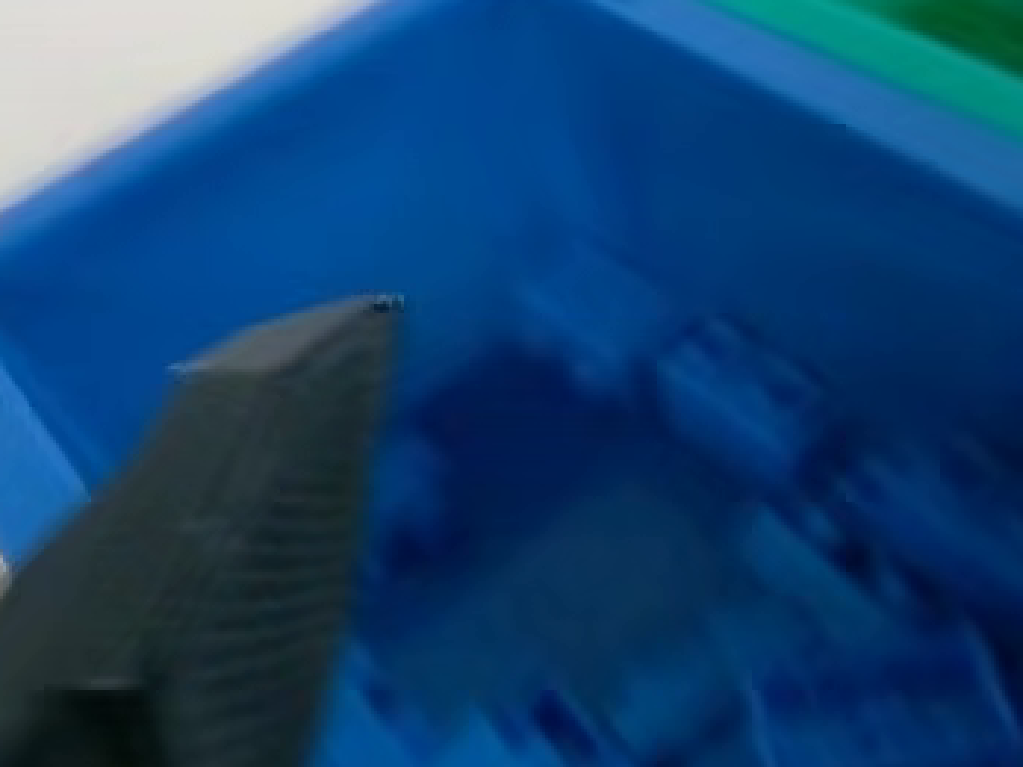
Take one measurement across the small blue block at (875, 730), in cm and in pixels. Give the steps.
Actual size ≈ 3.6 cm
Opposite edges: (762, 756), (1006, 700)
Size in pixels = √((1006 - 762)² + (756 - 700)²) = 250 px
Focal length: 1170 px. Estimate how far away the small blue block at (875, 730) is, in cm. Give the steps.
Distance from the camera = focal length · actual size / size in pixels = 1170 · 3.6 / 250 = 16.8 cm
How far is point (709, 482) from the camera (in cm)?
21.3
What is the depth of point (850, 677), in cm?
17.4
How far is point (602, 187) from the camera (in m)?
0.227
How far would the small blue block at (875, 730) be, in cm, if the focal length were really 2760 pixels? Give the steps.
Distance from the camera = focal length · actual size / size in pixels = 2760 · 3.6 / 250 = 39.7 cm
